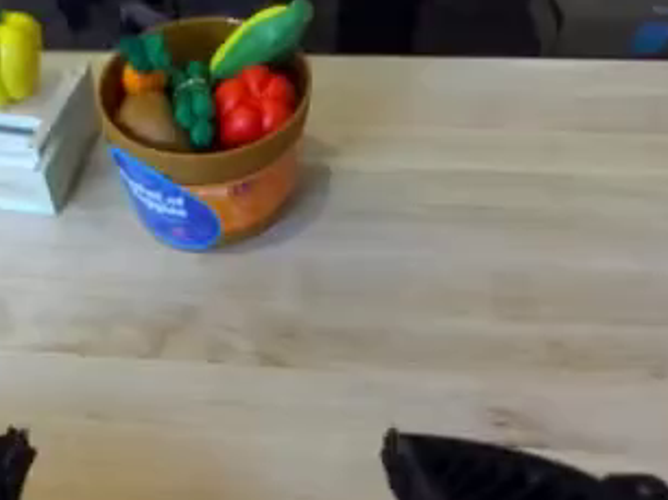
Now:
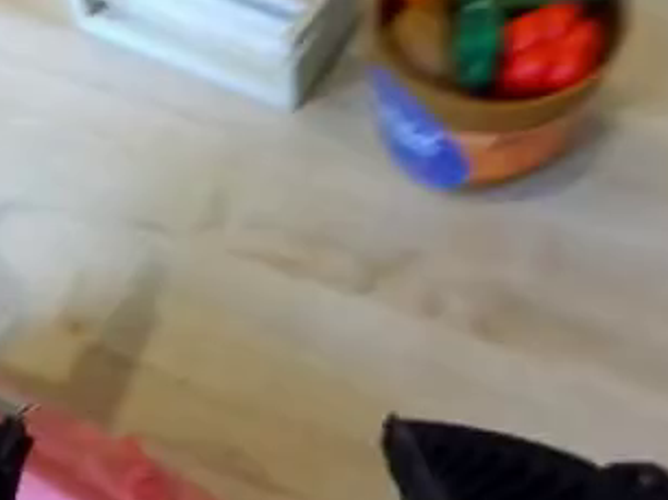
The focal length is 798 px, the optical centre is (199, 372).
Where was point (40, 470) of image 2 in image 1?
out of view
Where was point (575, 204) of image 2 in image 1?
[318, 238]
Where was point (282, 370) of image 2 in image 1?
[96, 443]
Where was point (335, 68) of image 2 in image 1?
[85, 173]
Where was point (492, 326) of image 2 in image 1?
[277, 354]
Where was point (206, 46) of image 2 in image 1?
out of view
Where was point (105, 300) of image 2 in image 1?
out of view
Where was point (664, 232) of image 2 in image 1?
[397, 244]
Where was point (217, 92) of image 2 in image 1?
out of view
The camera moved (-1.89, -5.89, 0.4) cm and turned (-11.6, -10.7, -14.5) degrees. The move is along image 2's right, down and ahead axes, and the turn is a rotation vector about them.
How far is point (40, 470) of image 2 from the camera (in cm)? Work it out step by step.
In image 1: out of view, so can't triangulate
Estimated depth ≈ 38.5 cm
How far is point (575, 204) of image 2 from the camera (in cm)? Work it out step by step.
In image 1: (318, 238)
Lens distortion: small
With the camera's turn undone = (318, 238) rotated by (11.6, 10.7, 14.5) degrees = (542, 112)
Disparity in y = 112 − 204 = -92 px
Pixels from centre = 112 − 372 = -260 px
Depth = (focal length × move down − pixels from centre × move ahead) ÷ disparity = (798 × (-5.89) − (-260) × 0.4) ÷ (-92) = (-4700.22 − (-104)) ÷ (-92) = -4596.22 ÷ (-92) = 50.0 cm
